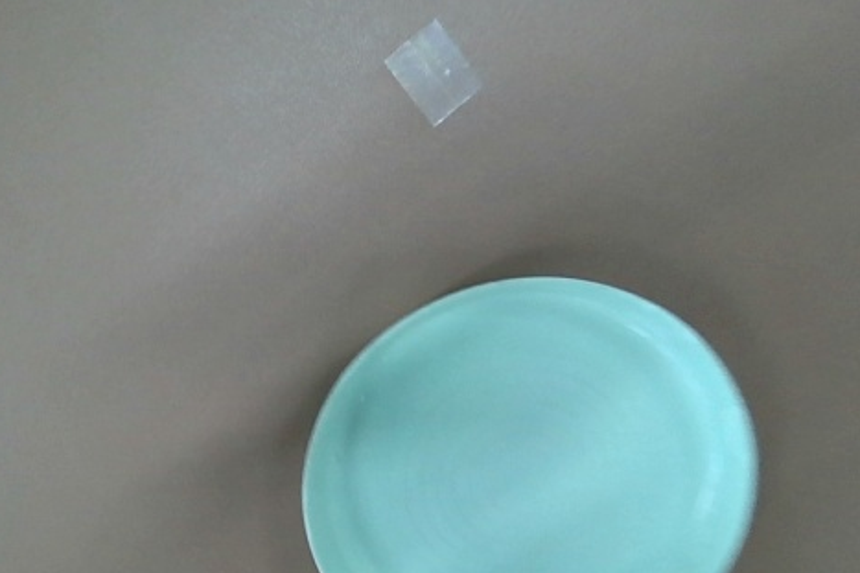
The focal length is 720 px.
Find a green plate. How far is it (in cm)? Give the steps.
Location: (533, 452)
Endpoints: (304, 482), (754, 482)
Size in pixels = 754 − 304 = 450 px
True size ≈ 18.6 cm
Depth = focal length × true size ÷ size in pixels = 720 × 18.6 ÷ 450 = 29.8 cm
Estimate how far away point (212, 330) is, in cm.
28.5
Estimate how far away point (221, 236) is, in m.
0.27
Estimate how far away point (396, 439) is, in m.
0.30
